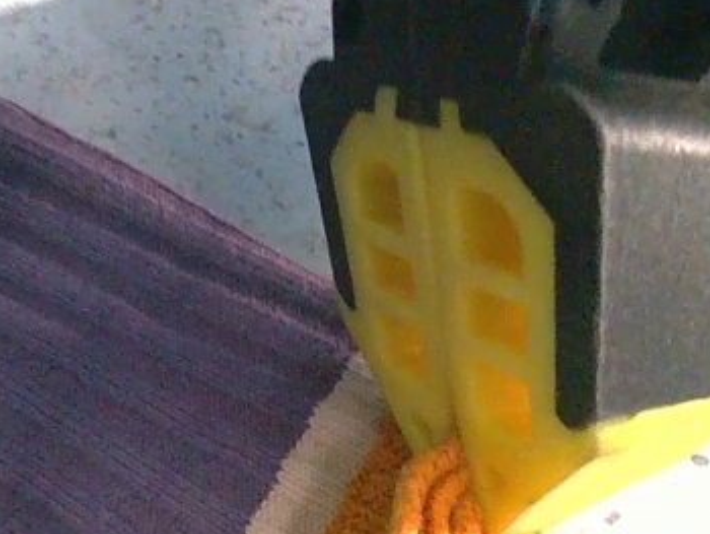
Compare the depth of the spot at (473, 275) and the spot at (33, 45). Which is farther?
spot at (33, 45)

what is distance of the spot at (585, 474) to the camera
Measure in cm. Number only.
9.6

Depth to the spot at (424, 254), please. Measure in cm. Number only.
10.3

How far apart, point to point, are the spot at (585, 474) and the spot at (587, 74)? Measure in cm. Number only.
4.7

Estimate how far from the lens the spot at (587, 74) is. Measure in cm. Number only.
7.9

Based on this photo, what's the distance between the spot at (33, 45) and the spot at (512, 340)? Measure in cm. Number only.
15.5

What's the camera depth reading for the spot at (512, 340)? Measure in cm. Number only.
9.6

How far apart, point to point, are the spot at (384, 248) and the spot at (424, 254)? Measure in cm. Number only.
0.9

